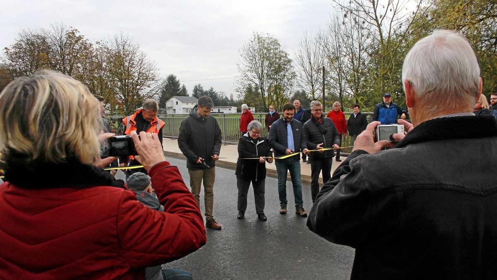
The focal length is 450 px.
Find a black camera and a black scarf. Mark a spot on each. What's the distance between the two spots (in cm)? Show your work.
Black camera: pixel (121, 146), depth ≈ 157.7 cm
Black scarf: pixel (61, 176), depth ≈ 121.8 cm
Gap in the image plane ≈ 10.0 cm
Depth gap = 157.7 - 121.8 = 35.9 cm
Total distance = sqrt(gap in the image plane^2 + depth gap^2) = sqrt(10.0^2 + 35.9^2) = 37.3 cm
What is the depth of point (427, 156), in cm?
117.6
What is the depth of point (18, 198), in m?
1.219
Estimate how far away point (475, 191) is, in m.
1.139
